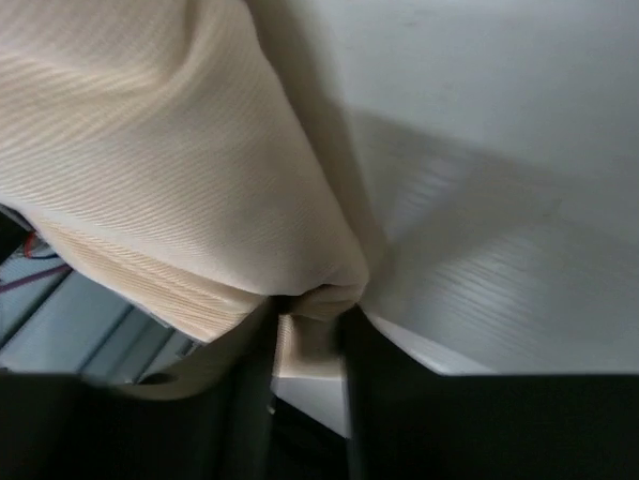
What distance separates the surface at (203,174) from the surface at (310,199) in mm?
28
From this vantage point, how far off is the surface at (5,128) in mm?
107
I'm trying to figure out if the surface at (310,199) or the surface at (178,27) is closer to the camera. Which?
surface at (178,27)
